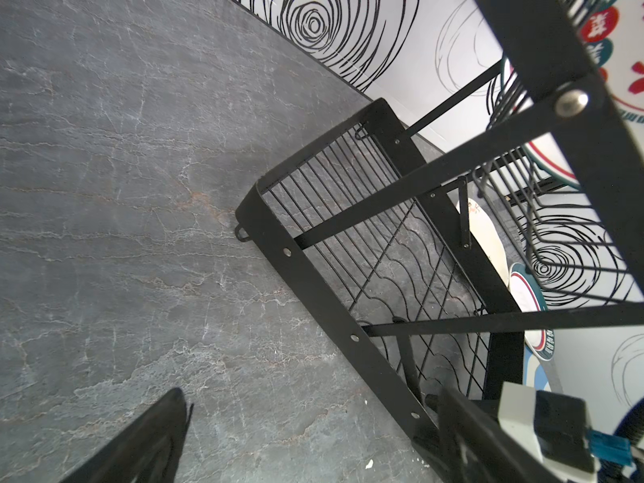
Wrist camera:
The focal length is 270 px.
camera-to-point (x=240, y=51) distance	35 centimeters
farther of point (x=118, y=192) and point (x=145, y=18)	point (x=145, y=18)
shallower of point (x=242, y=175) and point (x=283, y=48)	point (x=242, y=175)
distance point (x=549, y=103) to point (x=145, y=18)	36 centimeters
range to point (x=549, y=103)	11 centimeters
point (x=213, y=318) camera range	23 centimeters
range point (x=242, y=175) to point (x=240, y=51)	17 centimeters
